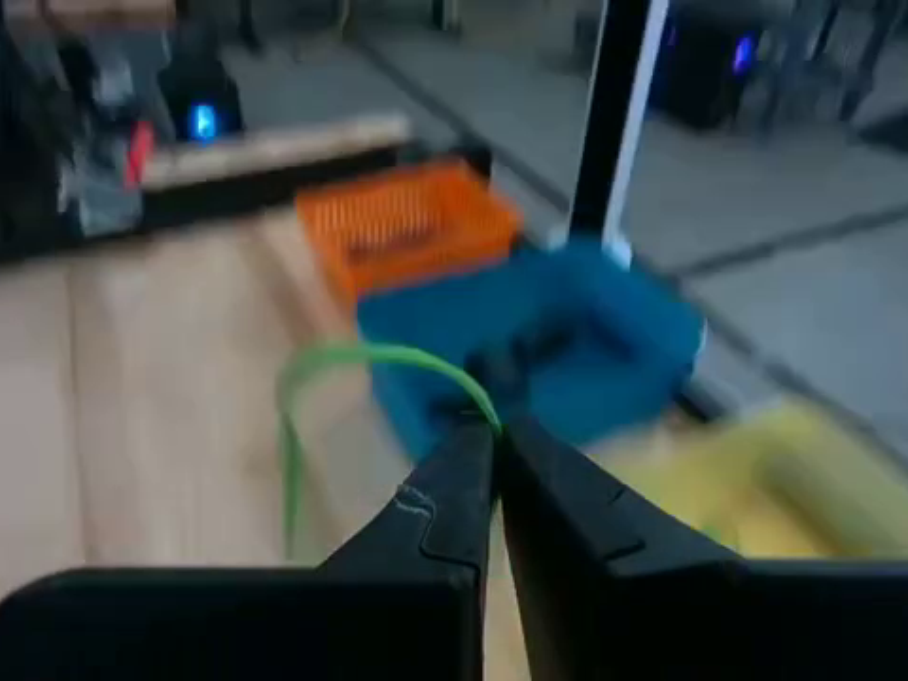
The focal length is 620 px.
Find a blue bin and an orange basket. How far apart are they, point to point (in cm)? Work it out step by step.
Blue bin: at (610, 381), depth ≈ 34.1 cm
Orange basket: at (413, 226), depth ≈ 54.8 cm
Gap across the image ≈ 17.1 cm
Depth gap = 54.8 − 34.1 = 20.7 cm
Total distance = √(gap across the image² + depth gap²) = √(17.1² + 20.7²) = 26.8 cm
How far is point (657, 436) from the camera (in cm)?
37.6
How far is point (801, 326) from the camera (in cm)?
184.0
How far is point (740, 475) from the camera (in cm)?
33.5
